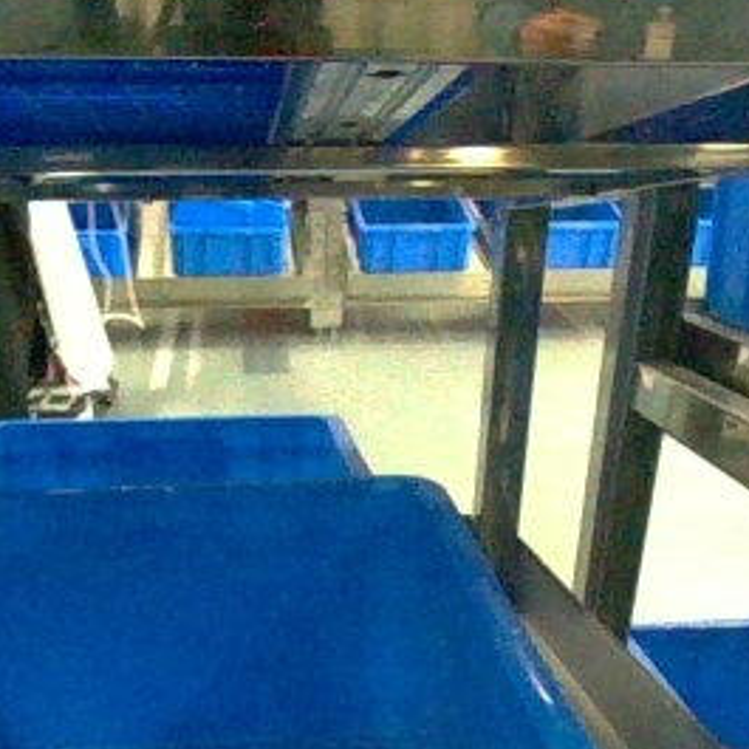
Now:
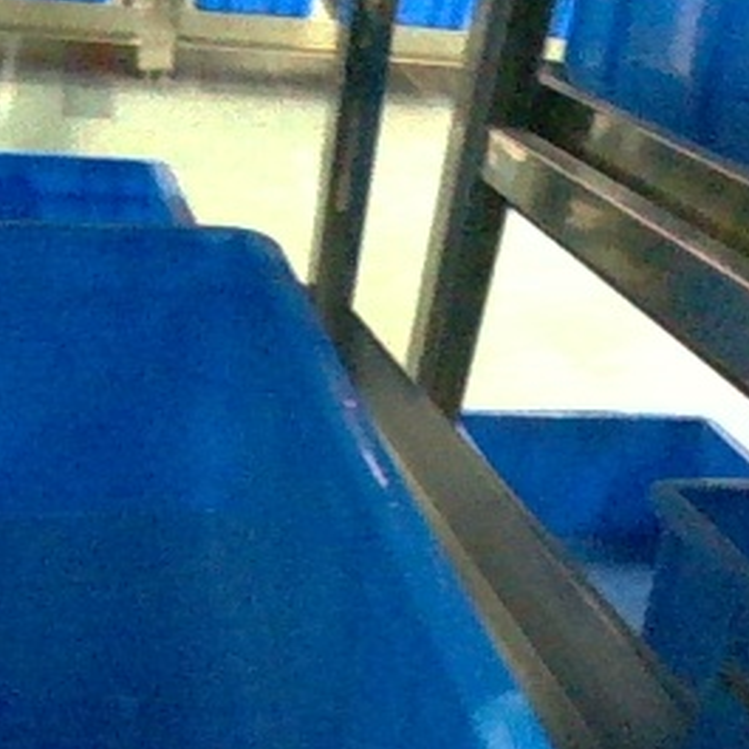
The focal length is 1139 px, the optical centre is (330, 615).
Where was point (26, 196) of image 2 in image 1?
[217, 454]
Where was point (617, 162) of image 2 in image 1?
out of view
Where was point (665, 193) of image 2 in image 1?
out of view
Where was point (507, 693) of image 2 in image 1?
out of view
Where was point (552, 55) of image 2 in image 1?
[694, 292]
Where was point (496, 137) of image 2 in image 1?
[645, 371]
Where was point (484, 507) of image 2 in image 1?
[656, 720]
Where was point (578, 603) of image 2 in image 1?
out of view
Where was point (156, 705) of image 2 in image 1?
out of view
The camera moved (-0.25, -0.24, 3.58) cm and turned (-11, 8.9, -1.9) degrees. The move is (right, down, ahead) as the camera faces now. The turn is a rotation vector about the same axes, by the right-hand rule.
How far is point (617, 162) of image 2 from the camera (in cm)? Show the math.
Same point in image 1: out of view, so can't triangulate
Depth ≈ 79.5 cm
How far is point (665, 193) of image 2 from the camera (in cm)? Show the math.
Same point in image 1: out of view, so can't triangulate
Depth ≈ 73.2 cm
